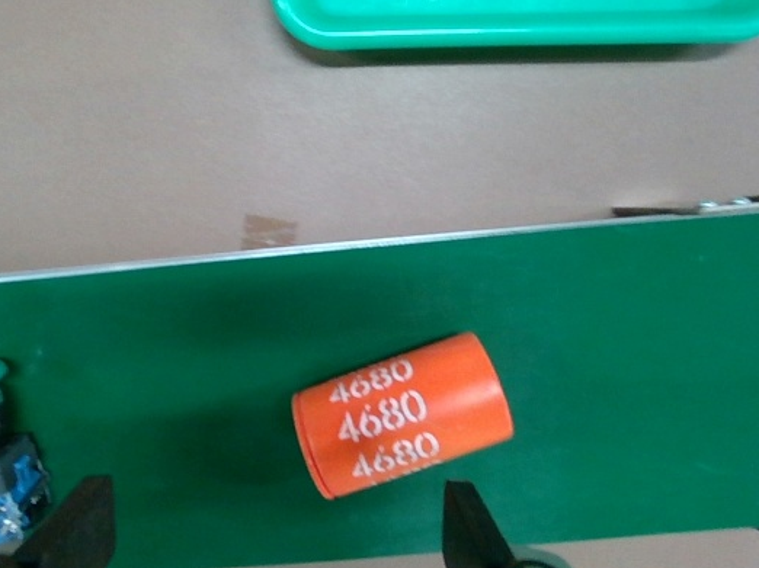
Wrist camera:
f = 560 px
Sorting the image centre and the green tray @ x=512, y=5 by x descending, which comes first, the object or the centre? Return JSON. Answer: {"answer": "the object"}
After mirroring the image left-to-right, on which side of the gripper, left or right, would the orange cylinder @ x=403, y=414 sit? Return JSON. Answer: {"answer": "left"}
